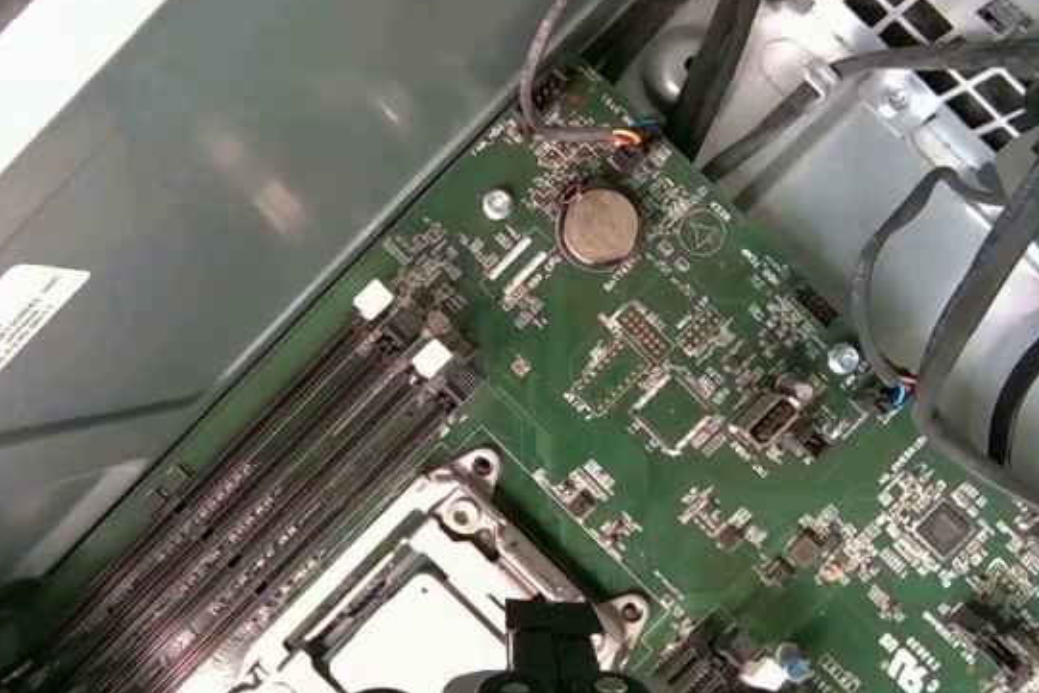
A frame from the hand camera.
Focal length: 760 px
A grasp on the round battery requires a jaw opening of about 21 millimeters.
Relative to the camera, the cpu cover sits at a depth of 199 millimeters.
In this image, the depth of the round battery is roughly 197 millimeters.
